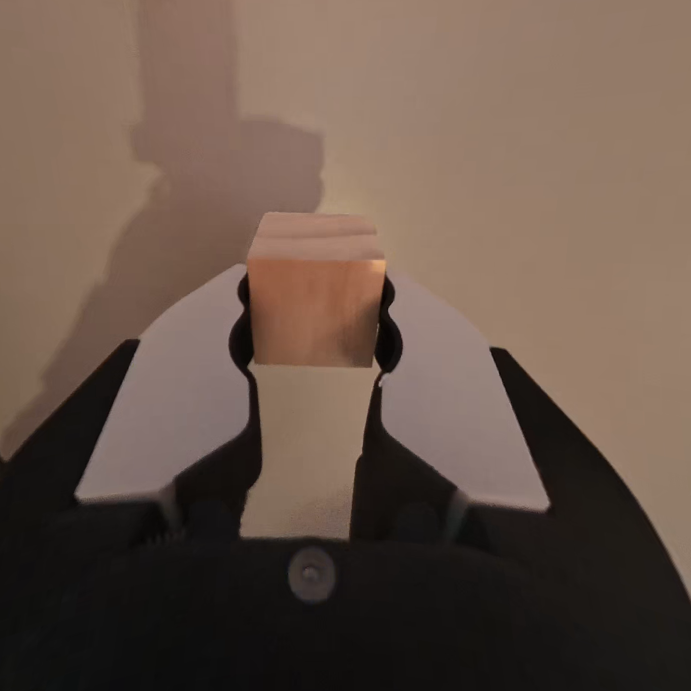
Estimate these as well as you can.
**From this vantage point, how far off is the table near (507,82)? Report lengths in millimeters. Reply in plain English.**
231mm.

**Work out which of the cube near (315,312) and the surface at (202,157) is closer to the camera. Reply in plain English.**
It's the cube near (315,312).

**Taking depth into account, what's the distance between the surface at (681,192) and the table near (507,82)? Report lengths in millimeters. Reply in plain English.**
I get 155mm.

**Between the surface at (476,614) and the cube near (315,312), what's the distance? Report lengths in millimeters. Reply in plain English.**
Just about 81mm.

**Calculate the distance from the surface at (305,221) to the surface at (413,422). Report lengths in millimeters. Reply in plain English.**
About 81mm apart.

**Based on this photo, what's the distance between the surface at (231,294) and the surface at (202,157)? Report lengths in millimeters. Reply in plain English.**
Just about 162mm.

